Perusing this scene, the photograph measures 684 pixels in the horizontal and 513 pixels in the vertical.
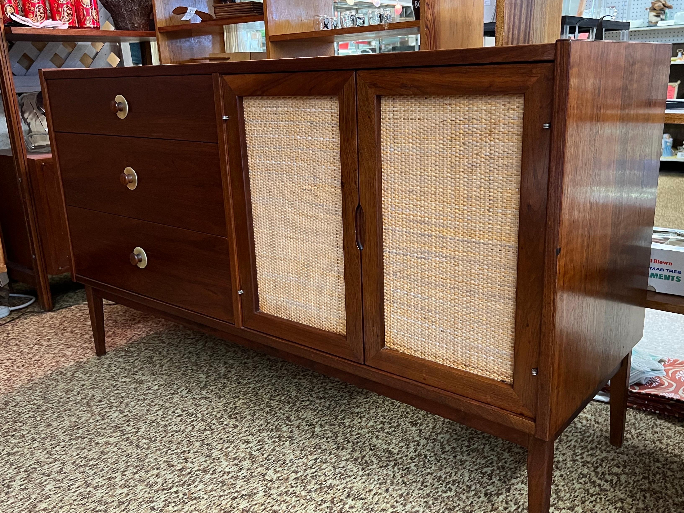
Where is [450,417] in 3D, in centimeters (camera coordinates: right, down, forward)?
(19, 28, 111)

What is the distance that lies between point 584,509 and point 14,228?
6.94 ft

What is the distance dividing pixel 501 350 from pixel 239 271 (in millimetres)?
616

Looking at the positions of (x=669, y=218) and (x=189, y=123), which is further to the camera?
(x=669, y=218)

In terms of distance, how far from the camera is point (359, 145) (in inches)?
42.4

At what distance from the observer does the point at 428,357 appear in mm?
1106

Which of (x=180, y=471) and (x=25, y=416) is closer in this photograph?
(x=180, y=471)

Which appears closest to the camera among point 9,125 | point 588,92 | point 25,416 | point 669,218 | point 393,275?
point 588,92

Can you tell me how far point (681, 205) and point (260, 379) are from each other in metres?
2.72

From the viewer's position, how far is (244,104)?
1.25 meters

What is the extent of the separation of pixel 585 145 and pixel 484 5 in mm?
1356

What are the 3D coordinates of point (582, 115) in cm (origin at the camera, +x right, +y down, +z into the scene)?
(33, -19, 86)

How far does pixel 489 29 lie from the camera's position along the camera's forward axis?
2.31 meters

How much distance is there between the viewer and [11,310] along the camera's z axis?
90.4 inches

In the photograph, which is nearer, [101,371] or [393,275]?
[393,275]

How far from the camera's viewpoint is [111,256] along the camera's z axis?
1683mm

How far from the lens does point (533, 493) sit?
3.35 ft

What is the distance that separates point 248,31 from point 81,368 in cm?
137

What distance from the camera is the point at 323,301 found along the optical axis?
4.08 feet

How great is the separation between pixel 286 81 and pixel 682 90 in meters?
4.57

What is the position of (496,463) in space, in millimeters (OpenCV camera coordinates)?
(316, 422, 1293)

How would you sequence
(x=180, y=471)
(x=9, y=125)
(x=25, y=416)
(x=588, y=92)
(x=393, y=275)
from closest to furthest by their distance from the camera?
1. (x=588, y=92)
2. (x=393, y=275)
3. (x=180, y=471)
4. (x=25, y=416)
5. (x=9, y=125)

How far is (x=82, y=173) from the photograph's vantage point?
5.53 ft
